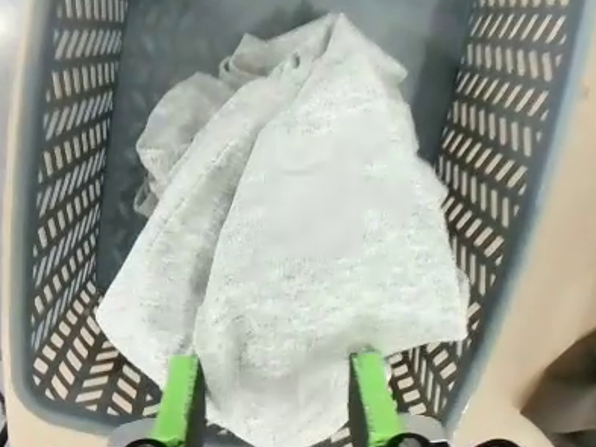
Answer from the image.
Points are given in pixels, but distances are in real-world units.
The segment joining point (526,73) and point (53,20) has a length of 21.3 cm.
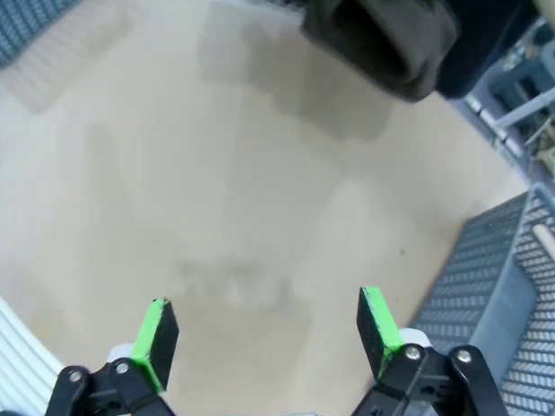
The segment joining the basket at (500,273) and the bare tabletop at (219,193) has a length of 29.7 cm.
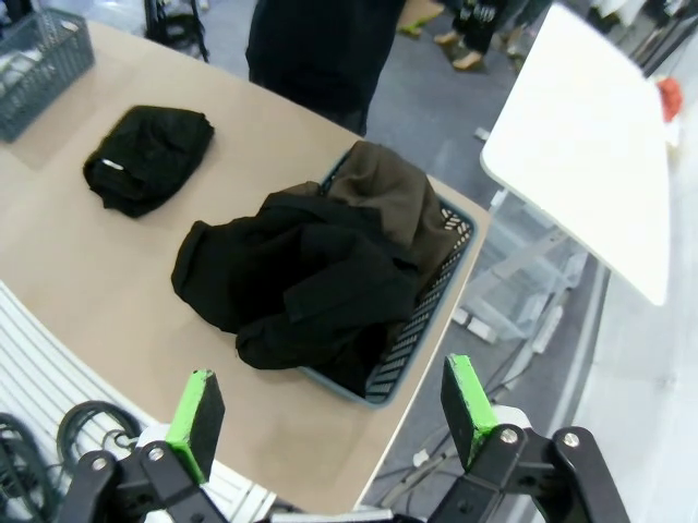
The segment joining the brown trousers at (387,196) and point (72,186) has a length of 55.5 cm.
